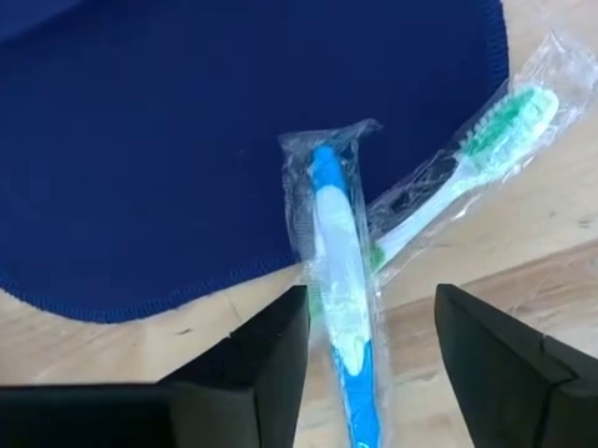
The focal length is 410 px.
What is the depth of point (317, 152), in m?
0.12
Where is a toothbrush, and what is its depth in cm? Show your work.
Pixel: (501, 138)
Endpoints: (372, 268), (550, 91)
Size in pixels = √((550 − 372)² + (268 − 91)²) = 251 px
Physical size ≈ 7.4 cm
Distance = focal length × physical size / size in pixels = 410 × 7.4 / 251 = 12.1 cm
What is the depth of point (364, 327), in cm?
12.7
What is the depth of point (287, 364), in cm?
7.8
